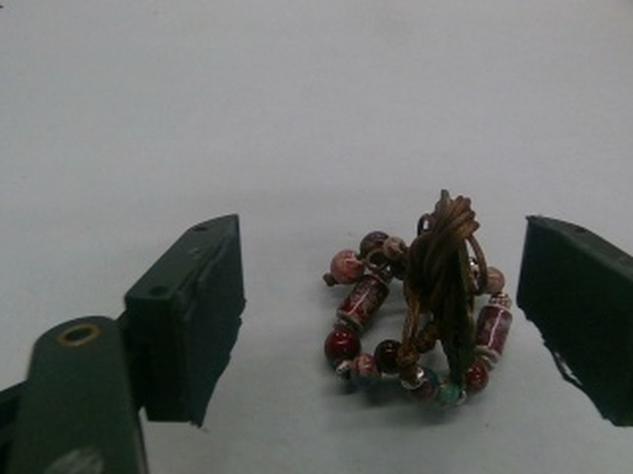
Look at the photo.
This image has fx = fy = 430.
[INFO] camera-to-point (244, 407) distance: 0.112 m.
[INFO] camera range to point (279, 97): 0.193 m.
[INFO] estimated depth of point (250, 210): 0.152 m.
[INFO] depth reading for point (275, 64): 0.209 m.
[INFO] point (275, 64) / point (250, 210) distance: 0.094 m.
